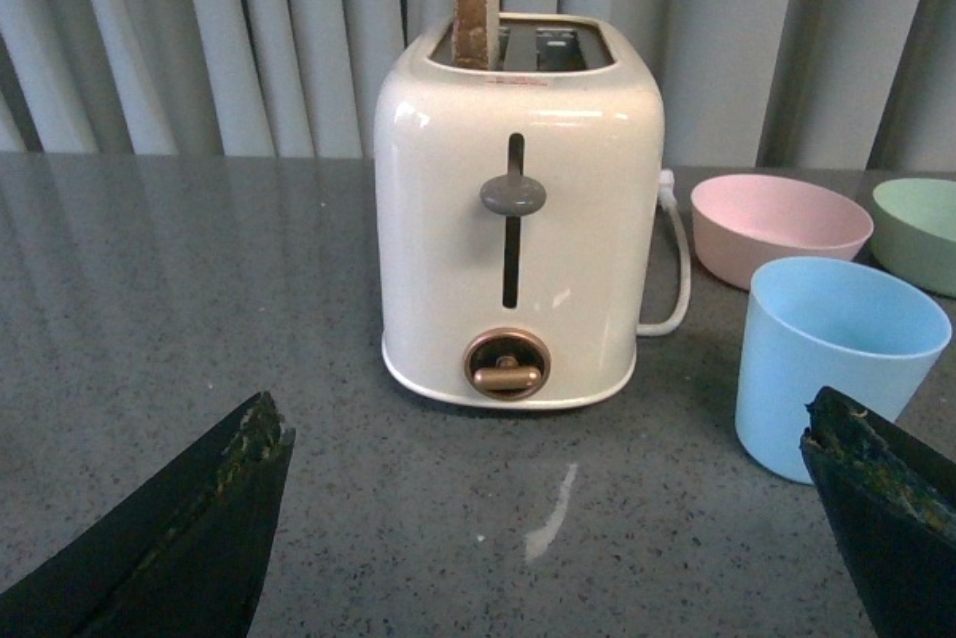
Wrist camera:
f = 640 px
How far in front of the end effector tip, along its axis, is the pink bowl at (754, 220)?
Looks like 14.3 inches.

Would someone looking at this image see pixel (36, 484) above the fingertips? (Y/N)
N.

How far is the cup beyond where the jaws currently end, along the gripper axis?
About 6.6 inches along the axis.

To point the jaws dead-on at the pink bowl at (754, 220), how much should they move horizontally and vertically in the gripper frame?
You'd move 8.1 inches right and 5.7 inches down.

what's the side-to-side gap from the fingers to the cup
6.4 inches right, roughly.

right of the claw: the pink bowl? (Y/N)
Y.

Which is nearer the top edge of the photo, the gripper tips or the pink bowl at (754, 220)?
The pink bowl at (754, 220) is nearer the top of the photo than the gripper tips.

